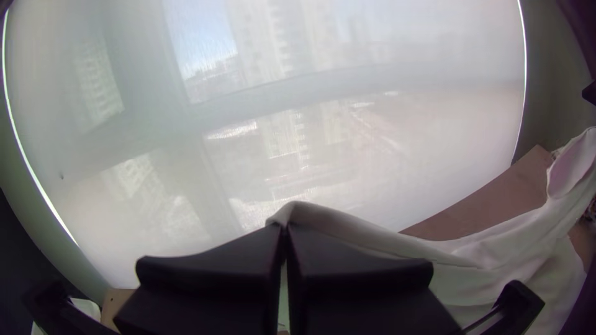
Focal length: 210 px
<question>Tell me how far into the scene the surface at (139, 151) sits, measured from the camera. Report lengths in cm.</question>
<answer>Depth: 37.9 centimeters.</answer>
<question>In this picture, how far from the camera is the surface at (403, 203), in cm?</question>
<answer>55.7 centimeters, roughly.</answer>
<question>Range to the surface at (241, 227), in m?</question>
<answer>The camera is 0.523 meters from the surface at (241, 227).</answer>
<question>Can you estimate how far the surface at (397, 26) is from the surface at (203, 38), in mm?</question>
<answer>The distance is about 375 millimeters.</answer>
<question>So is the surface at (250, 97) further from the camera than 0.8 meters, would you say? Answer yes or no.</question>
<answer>no</answer>
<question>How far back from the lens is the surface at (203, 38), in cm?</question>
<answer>About 29.6 centimeters from the camera.</answer>
